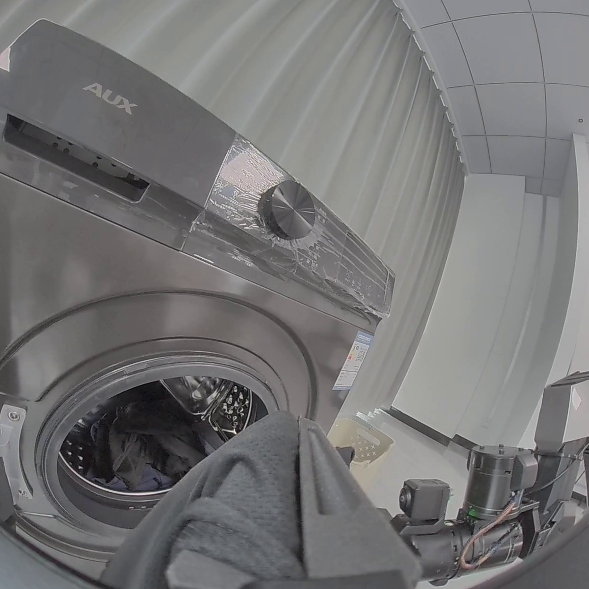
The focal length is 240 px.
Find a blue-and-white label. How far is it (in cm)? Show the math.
Pixel: (362, 342)
Edges: (341, 390), (366, 333)
Size in the image = √((366 − 341)² + (390 − 333)²) = 62 px
Real size ≈ 11.0 cm
Distance from the camera = focal length × real size ÷ size in the image = 240 × 11.0 ÷ 62 = 42.6 cm
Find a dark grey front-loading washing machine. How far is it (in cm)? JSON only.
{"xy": [132, 286], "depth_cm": 17.5}
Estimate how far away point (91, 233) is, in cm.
14.5
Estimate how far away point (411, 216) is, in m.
1.523
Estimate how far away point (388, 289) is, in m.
0.417
